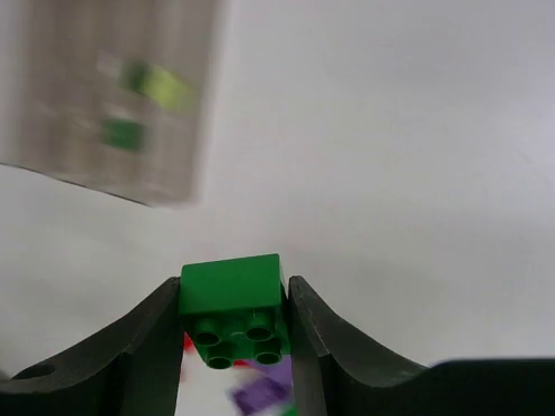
(1) Quick one: depth of the spot at pixel x=520, y=344?
[A] 14.6 cm
[B] 31.7 cm
Solution: B
(2) checking depth order, the spot at pixel x=354, y=135 or the spot at pixel x=199, y=71 nearer the camera?
[A] the spot at pixel x=199, y=71
[B] the spot at pixel x=354, y=135
Solution: B
(3) Camera-to-spot at pixel x=486, y=283 range?
[A] 56.5 cm
[B] 18.9 cm
[C] 32.7 cm
[D] 97.5 cm
Solution: C
(4) Say the depth of the spot at pixel x=240, y=121.
[A] 21.2 cm
[B] 42.2 cm
Solution: B
